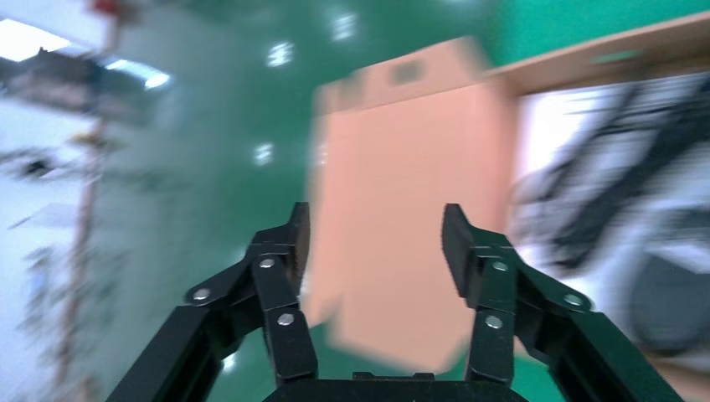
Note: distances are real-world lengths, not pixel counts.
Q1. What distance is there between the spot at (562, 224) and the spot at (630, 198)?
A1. 51 millimetres.

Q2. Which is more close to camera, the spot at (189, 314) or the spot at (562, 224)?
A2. The spot at (189, 314).

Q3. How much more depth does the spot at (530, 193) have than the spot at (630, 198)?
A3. 51 millimetres.

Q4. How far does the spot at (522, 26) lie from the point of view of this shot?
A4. 339 millimetres.

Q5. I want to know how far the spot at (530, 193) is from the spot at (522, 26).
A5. 158 millimetres.

